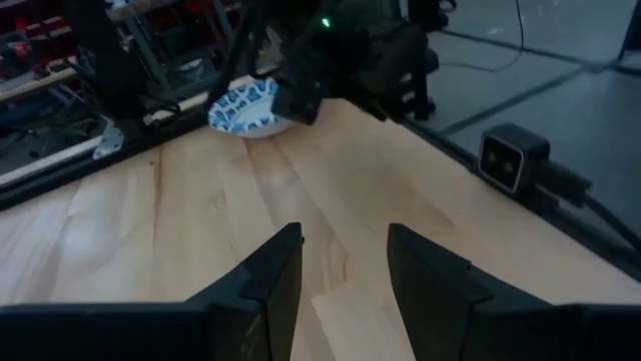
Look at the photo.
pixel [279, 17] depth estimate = 281 millimetres
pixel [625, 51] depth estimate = 1890 millimetres
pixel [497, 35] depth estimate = 2530 millimetres
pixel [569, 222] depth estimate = 248 millimetres
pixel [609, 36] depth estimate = 2073 millimetres
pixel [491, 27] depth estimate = 2681 millimetres
